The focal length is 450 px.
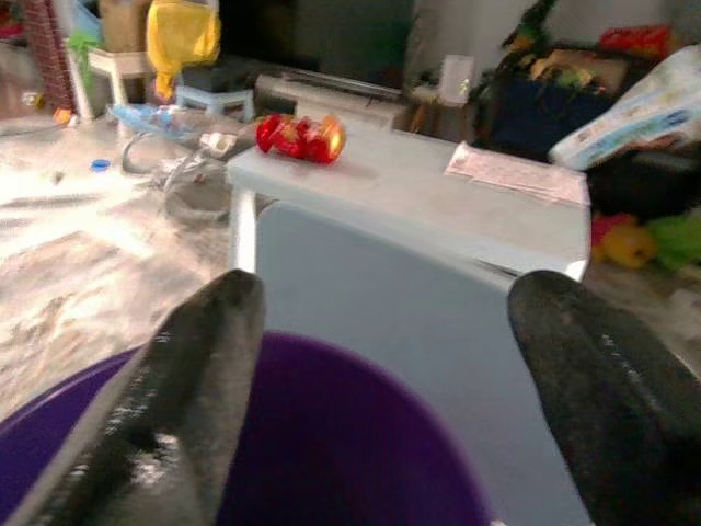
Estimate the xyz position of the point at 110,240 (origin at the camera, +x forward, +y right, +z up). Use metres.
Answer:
(1.462, -0.790, 0.055)

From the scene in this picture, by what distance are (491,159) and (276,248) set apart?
2.744ft

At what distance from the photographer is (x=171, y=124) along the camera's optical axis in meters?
1.68

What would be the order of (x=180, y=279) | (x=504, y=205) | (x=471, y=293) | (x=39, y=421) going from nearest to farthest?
(x=39, y=421)
(x=471, y=293)
(x=504, y=205)
(x=180, y=279)

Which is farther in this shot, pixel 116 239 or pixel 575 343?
pixel 116 239

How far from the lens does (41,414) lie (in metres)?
0.24

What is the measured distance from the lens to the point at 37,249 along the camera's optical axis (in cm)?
138.4

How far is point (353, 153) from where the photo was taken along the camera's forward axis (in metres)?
1.04

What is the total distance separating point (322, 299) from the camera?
40.7cm

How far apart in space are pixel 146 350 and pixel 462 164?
1053mm

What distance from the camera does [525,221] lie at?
84.2 centimetres

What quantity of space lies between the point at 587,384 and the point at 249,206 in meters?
0.94

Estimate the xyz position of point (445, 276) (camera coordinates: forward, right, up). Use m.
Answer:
(0.337, 0.072, -0.015)

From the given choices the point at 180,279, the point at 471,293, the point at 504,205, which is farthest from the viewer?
the point at 180,279

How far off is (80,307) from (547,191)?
120.0 cm

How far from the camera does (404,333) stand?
0.37m

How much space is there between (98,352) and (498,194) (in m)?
0.99

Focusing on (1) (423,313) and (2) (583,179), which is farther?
(2) (583,179)

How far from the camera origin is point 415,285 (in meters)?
0.35

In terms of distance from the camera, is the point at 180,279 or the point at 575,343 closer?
the point at 575,343

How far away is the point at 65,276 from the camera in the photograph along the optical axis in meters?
1.28

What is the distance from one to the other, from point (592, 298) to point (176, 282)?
135.3 centimetres

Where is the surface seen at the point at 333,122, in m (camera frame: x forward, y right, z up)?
(0.919, -0.035, 0.279)
